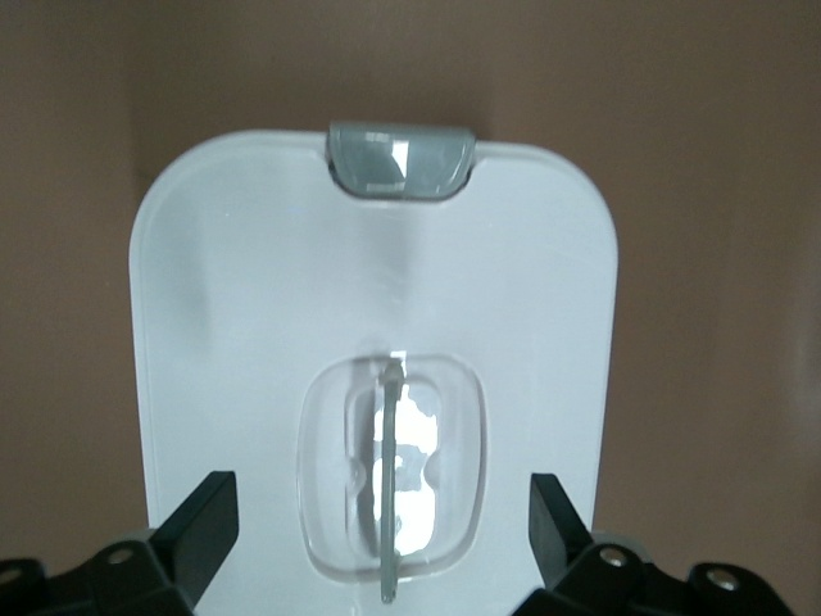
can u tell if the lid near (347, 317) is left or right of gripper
Left

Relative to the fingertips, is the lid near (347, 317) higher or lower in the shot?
Higher

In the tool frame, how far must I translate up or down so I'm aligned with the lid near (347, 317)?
5.4 cm up

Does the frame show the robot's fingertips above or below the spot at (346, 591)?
Above

